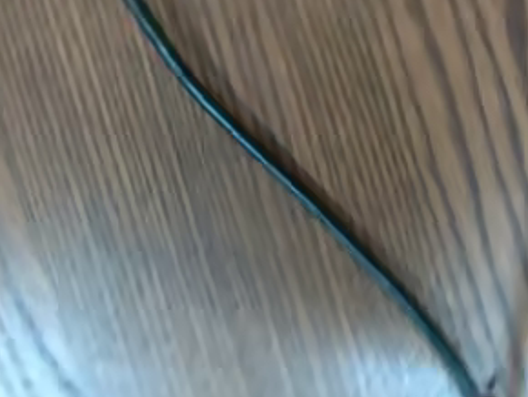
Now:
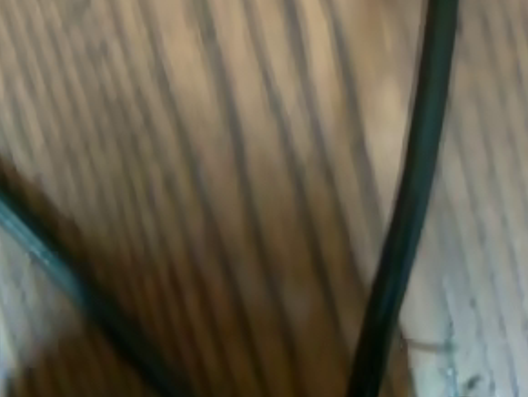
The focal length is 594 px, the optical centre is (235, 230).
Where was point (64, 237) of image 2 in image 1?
[377, 259]
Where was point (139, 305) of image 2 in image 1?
[418, 298]
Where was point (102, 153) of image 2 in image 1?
[399, 212]
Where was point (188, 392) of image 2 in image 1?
[447, 350]
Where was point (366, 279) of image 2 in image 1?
out of view
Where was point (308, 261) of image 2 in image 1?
[524, 275]
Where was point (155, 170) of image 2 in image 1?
[429, 221]
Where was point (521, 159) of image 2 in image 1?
out of view
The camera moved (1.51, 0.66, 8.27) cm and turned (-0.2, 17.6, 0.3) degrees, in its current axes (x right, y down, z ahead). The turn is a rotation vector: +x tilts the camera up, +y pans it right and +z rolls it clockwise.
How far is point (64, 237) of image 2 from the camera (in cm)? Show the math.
Match in image 1: (377, 259)
Lens distortion: small
Without the rotation = (377, 259) rotated by (0.2, -17.6, -0.3) degrees = (192, 256)
Disparity in x = 192 - 64 = 128 px
Pixels from centre = 192 - 235 = -43 px
Depth = (focal length · move right - pixels from centre · move ahead) / disparity = (594 · 1.51 - (-43) · 8.27) / 128 = (896.94 - (-355.61)) / 128 = 1252.55 / 128 = 9.8 cm
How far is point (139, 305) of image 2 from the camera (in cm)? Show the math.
Match in image 1: (418, 298)
Lens distortion: small
Without the rotation = (418, 298) rotated by (0.2, -17.6, -0.3) degrees = (230, 292)
Disparity in x = 230 - 139 = 91 px
Pixels from centre = 230 - 235 = -5 px
Depth = (focal length · move right - pixels from centre · move ahead) / disparity = (594 · 1.51 - (-5) · 8.27) / 91 = (896.94 - (-41.35)) / 91 = 938.29 / 91 = 10.3 cm
